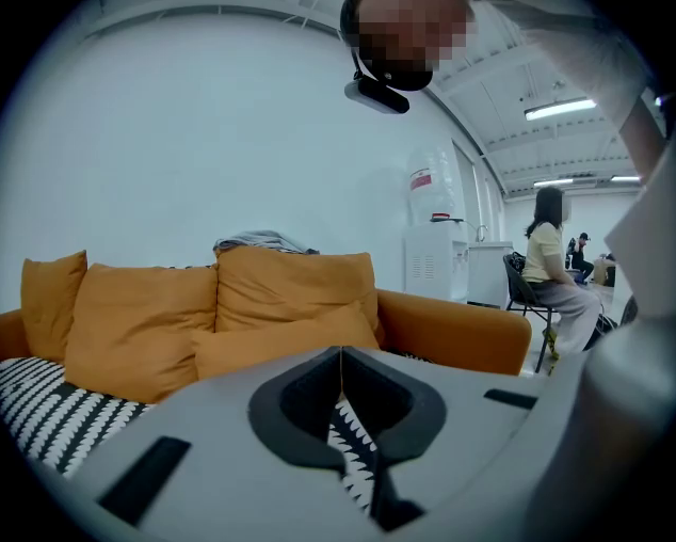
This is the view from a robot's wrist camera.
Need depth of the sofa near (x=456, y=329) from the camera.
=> ~28.8 cm
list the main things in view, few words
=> sofa, cushions, water dispenser, people, chair, gripper
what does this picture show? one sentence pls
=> A wide-angle view past a gripper's black fingers shows an orange sofa with cushions against a white wall, with a water dispenser and several people in the room.
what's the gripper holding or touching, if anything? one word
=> nothing
